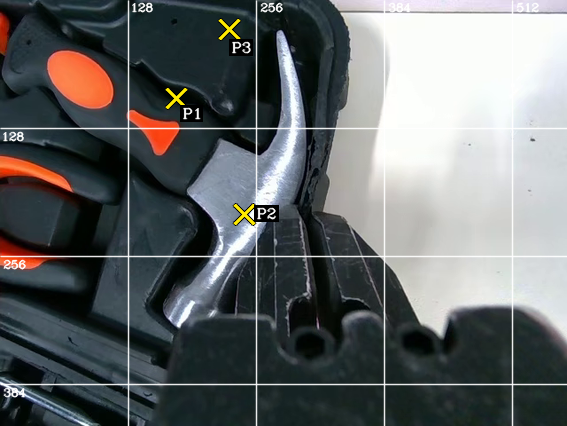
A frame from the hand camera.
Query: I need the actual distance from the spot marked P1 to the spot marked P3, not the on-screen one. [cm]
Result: 3.3 cm.
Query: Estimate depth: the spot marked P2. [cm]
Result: 11.6 cm.
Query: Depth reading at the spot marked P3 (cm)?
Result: 13.3 cm.
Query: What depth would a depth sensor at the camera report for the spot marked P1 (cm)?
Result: 13.8 cm.
